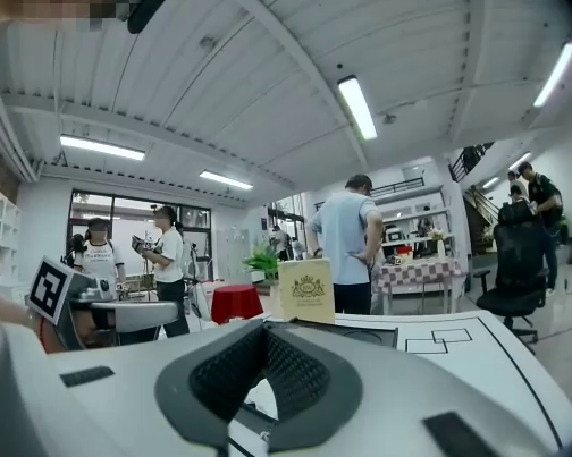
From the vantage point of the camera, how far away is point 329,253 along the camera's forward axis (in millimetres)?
1291

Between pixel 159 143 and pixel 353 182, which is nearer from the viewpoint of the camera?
pixel 353 182

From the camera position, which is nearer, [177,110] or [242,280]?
[177,110]

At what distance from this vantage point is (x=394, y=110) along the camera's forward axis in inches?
79.84

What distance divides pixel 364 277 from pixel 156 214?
189.8 cm

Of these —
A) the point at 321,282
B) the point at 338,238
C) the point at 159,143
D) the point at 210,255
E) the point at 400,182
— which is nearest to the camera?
the point at 321,282

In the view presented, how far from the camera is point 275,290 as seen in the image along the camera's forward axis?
64.3 centimetres

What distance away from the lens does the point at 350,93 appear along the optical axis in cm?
149.1

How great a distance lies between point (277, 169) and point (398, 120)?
252.4 cm

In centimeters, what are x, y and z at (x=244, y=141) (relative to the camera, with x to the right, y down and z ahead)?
(-66.0, -146.5, 261.6)

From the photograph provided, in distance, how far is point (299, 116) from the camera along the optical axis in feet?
7.288

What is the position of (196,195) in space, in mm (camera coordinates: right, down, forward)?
(-2434, -928, 4270)

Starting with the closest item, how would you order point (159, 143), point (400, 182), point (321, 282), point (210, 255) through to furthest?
point (321, 282)
point (159, 143)
point (400, 182)
point (210, 255)

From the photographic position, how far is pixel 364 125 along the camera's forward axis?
78.96 inches

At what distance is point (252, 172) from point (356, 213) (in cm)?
271.0

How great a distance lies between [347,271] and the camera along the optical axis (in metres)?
1.193

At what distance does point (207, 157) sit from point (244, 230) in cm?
262.0

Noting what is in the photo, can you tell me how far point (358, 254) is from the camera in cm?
116.5

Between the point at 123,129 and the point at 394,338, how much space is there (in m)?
2.995

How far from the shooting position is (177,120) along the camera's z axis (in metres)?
1.841

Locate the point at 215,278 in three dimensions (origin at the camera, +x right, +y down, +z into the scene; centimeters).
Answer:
(-192.1, 137.8, 430.3)

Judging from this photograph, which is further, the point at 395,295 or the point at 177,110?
the point at 395,295

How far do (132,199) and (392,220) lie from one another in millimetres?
5615
